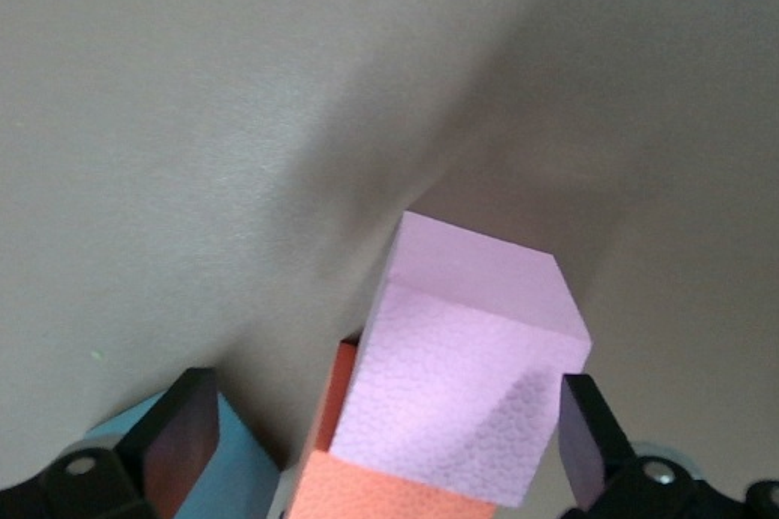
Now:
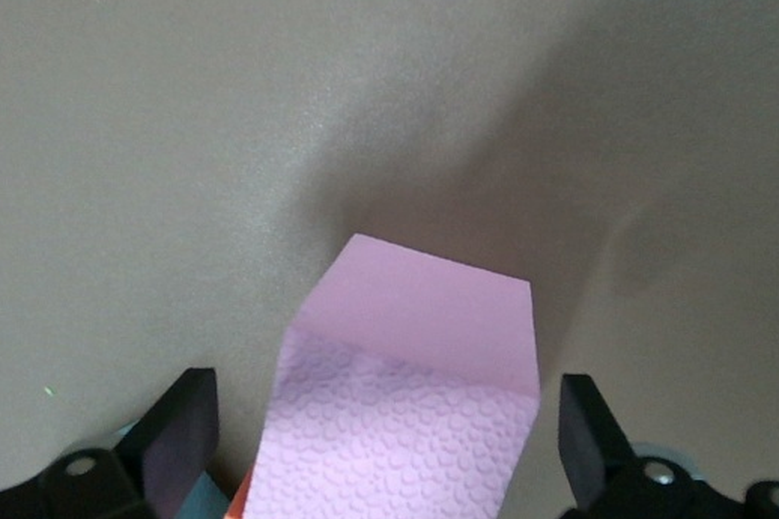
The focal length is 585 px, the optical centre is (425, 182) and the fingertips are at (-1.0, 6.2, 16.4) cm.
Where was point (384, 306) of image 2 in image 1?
[453, 270]
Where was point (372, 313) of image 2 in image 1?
[446, 275]
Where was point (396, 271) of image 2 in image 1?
[450, 243]
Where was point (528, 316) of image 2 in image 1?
[561, 281]
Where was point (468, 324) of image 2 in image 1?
[520, 285]
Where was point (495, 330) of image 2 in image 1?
[542, 291]
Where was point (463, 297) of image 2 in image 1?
[508, 265]
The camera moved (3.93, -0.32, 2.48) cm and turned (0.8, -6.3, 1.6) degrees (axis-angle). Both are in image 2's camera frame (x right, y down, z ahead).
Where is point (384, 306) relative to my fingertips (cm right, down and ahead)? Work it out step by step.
Same point in image 1: (453, 270)
Lens distortion: small
Without the rotation = (453, 270) rotated by (-0.8, 6.3, -1.6) degrees = (521, 278)
Parallax in x = 521 − 384 = 137 px
Pixels from centre = 521 − 425 = 96 px
Depth = (focal length × move right − pixels from centre × move ahead) / parallax = (585 × 3.93 − 96 × 2.48) / 137 = (2299.05 − 238.08) / 137 = 2060.97 / 137 = 15.0 cm
Right of the camera = (x − centre x) × depth / focal length = (384 − 425) × 15.0 / 585 = -1.1 cm
Down from the camera = (y − centre y) × depth / focal length = (306 − 182) × 15.0 / 585 = 3.2 cm
From the fingertips = (right, down, depth) − fingertips = (-1.1, 3.2, 15.0) − (-1.0, 6.2, 16.4) = (-0.1, -3.0, -1.4) cm
Is that point where the fingertips would close? no
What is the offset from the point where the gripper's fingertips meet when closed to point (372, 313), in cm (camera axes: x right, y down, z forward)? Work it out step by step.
Same point in image 1: (446, 275)
Lens distortion: small
Without the rotation = (446, 275) rotated by (-0.8, 6.3, -1.6) degrees = (514, 283)
Parallax in x = 514 − 372 = 142 px
Pixels from centre = 514 − 425 = 89 px
Depth = (focal length × move right − pixels from centre × move ahead) / parallax = (585 × 3.93 − 89 × 2.48) / 142 = (2299.05 − 220.72) / 142 = 2078.33 / 142 = 14.6 cm
Right of the camera = (x − centre x) × depth / focal length = (372 − 425) × 14.6 / 585 = -1.3 cm
Down from the camera = (y − centre y) × depth / focal length = (313 − 182) × 14.6 / 585 = 3.3 cm
From the fingertips = (right, down, depth) − fingertips = (-1.3, 3.3, 14.6) − (-1.0, 6.2, 16.4) = (-0.3, -2.9, -1.8) cm
Is that point where the fingertips would close? no
